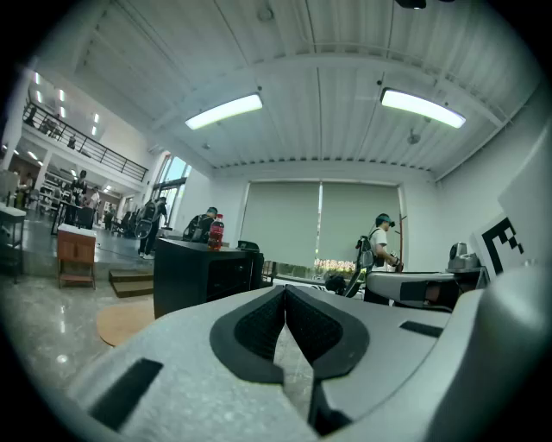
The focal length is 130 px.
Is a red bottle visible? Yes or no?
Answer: Yes
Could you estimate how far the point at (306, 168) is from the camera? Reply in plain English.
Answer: The point at (306, 168) lies at roughly 267 cm from the camera.
